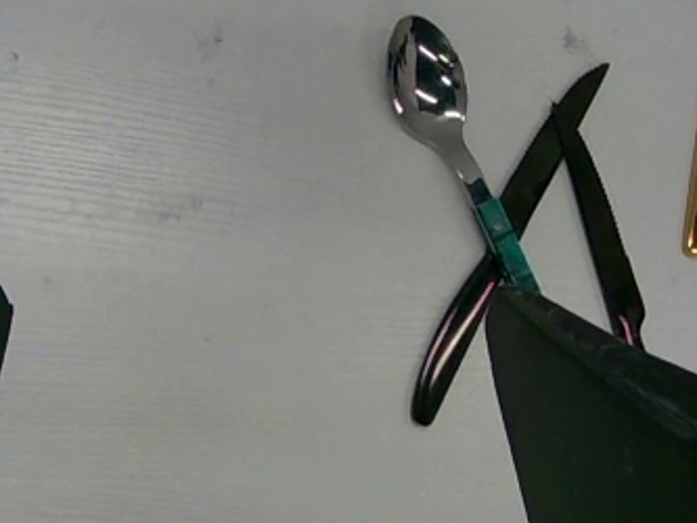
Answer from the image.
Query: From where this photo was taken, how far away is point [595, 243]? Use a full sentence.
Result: The camera is separated from point [595, 243] by 42 cm.
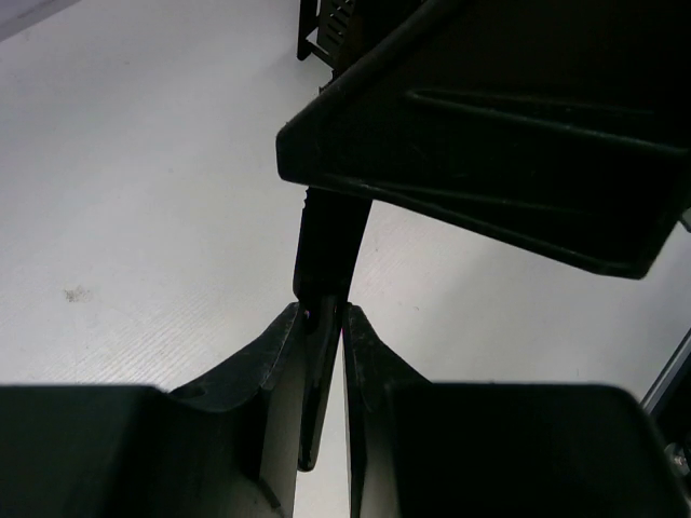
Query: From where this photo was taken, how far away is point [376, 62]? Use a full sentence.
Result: The camera is separated from point [376, 62] by 8 cm.
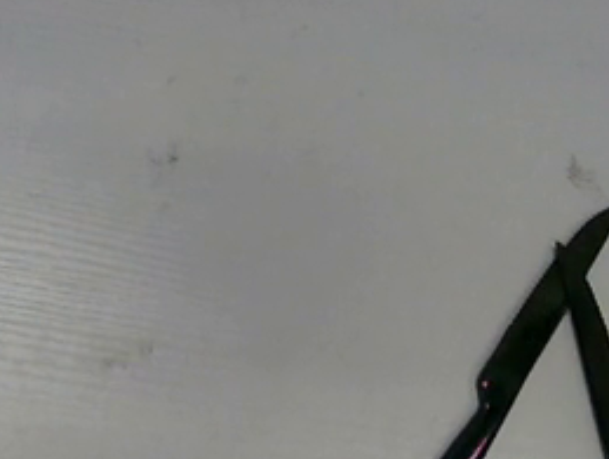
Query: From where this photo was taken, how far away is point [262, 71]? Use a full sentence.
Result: The camera is separated from point [262, 71] by 41 cm.
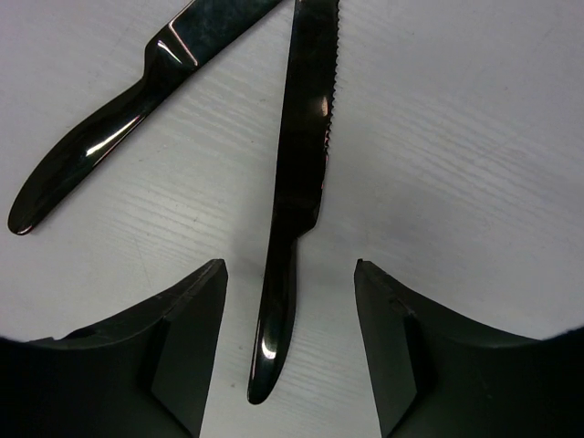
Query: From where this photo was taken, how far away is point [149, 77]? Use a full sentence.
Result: The camera is separated from point [149, 77] by 14 cm.
